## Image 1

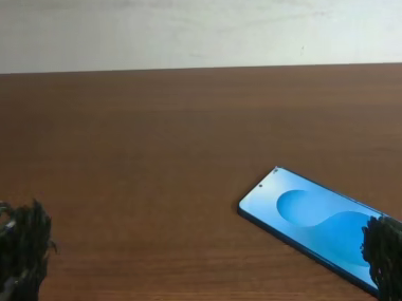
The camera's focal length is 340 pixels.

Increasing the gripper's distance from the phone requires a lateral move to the left.
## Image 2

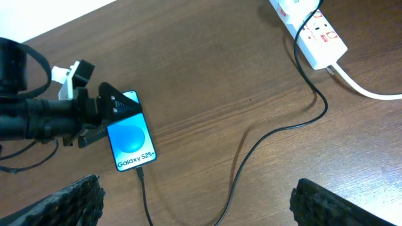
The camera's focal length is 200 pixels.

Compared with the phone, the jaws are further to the right in the image.
